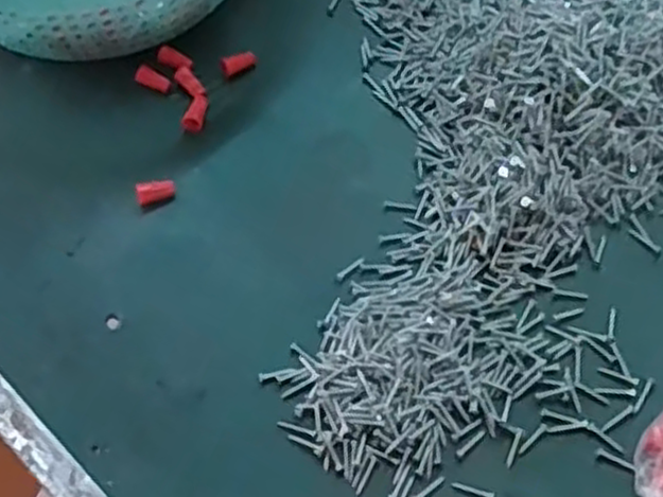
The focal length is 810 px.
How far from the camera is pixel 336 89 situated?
52.4 cm

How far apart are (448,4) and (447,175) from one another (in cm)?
13.0

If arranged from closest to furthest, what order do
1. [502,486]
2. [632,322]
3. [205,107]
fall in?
1. [502,486]
2. [632,322]
3. [205,107]

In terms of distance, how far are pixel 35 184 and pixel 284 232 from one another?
15.8 centimetres

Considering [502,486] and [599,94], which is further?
[599,94]

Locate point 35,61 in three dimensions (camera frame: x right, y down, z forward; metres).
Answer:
(-0.196, -0.124, 0.525)

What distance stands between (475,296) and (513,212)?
0.182 feet

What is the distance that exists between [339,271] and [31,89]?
0.782 feet

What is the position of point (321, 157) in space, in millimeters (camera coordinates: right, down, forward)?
(-6, -57, 503)

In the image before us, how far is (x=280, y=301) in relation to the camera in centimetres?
45.4

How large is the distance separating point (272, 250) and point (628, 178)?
8.48 inches

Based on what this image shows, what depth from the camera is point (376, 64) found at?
53.2 cm

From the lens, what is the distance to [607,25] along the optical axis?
1.671 feet

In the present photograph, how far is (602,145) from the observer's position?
19.36 inches

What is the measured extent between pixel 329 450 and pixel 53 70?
308mm

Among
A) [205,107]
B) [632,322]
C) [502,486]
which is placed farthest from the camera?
[205,107]

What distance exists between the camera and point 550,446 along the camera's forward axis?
42.3 centimetres

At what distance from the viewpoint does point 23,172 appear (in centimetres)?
49.0

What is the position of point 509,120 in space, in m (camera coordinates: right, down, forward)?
(0.106, -0.077, 0.493)

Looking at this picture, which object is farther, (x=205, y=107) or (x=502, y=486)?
(x=205, y=107)

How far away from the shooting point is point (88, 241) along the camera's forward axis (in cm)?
47.0

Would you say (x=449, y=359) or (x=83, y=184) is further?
(x=83, y=184)

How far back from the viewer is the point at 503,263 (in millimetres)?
465
